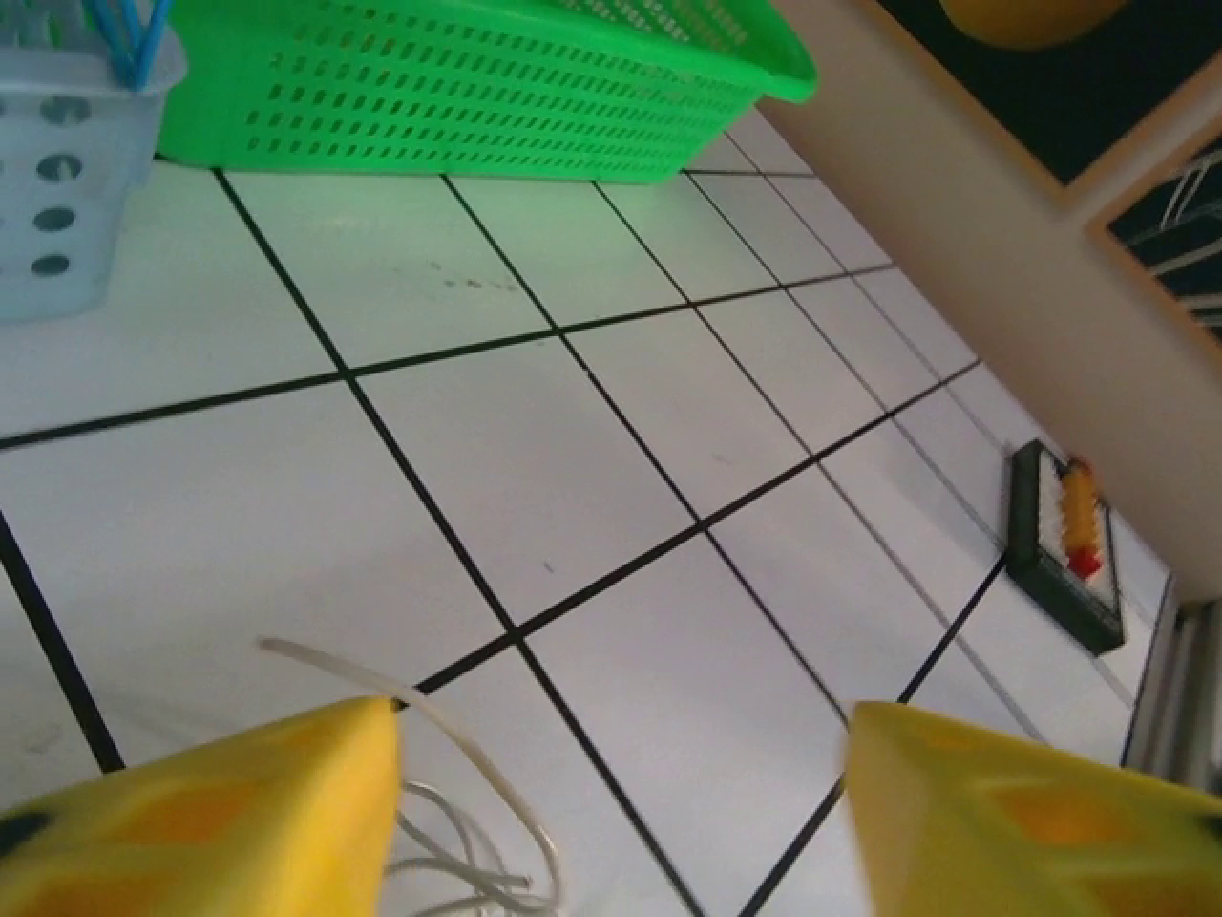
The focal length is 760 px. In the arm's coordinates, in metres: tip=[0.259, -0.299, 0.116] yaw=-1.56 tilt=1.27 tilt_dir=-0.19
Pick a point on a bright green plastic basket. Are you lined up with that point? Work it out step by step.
Bright green plastic basket: at (613, 90)
Spot straight below the gripper: (353, 910)
Gap right in the image ≈ 0.018 m
Gap up in the image ≈ 0.295 m
Image right, in the arm's axes = (cos(yaw), sin(yaw)) = (cos(-1.56), sin(-1.56)) = (0.011, -1.000)
Image up, in the arm's axes = (-sin(yaw), cos(yaw)) = (1.000, 0.011)
Move = gap right × image right + gap up × image up = 0.018 × (0.011, -1.000) + 0.295 × (1.000, 0.011) = (0.295, -0.015) m
Target = tip + move = (0.259, -0.299) + (0.295, -0.015) = (0.554, -0.314) m
Distance to move = √(0.295² + (-0.015)²) = 0.295 m
Lined up (within 0.02 m)? 0.295 ≥ 0.02, so no
